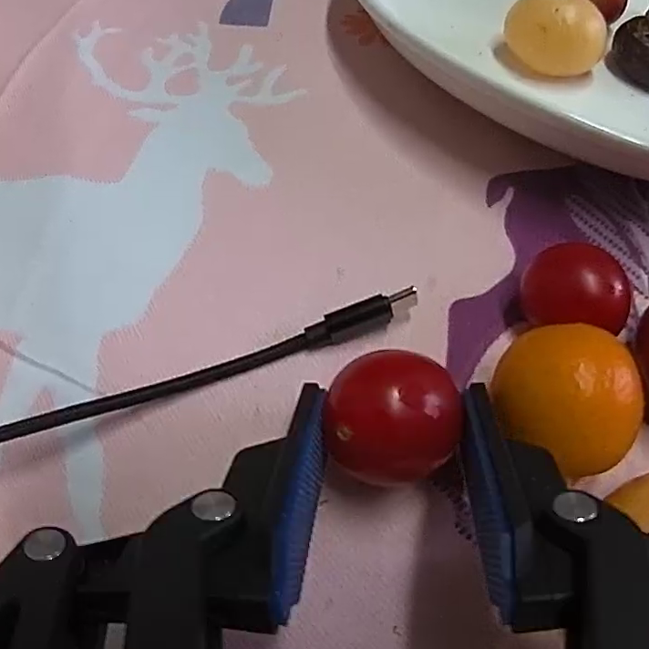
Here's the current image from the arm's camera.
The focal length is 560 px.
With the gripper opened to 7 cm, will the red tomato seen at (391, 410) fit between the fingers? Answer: Yes.
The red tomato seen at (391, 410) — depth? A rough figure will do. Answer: 11 cm.
